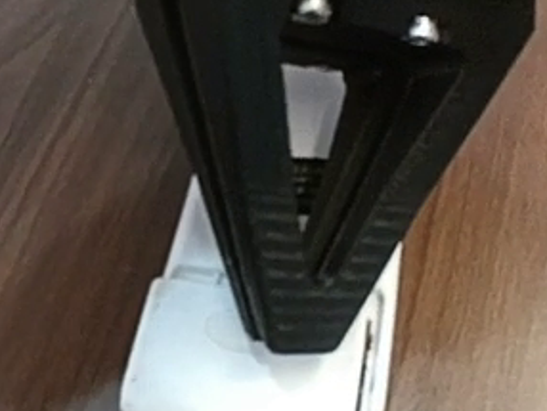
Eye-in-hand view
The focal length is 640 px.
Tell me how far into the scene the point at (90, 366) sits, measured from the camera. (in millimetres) roughly 151 millimetres
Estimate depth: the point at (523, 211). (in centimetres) roughly 16.9 centimetres
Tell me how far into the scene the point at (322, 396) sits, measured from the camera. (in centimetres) roughly 12.5 centimetres
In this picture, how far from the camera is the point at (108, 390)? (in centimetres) roughly 14.7 centimetres
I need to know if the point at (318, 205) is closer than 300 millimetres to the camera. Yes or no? yes
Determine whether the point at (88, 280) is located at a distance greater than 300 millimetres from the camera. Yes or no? no
